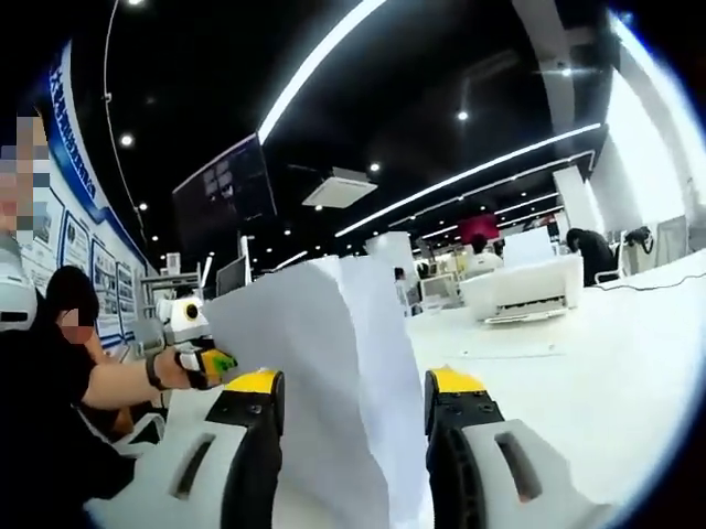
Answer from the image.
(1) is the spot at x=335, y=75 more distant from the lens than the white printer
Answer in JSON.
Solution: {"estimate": true}
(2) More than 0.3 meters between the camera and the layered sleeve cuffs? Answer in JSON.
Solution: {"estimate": null}
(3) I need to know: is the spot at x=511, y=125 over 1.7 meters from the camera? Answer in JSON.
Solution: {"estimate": true}
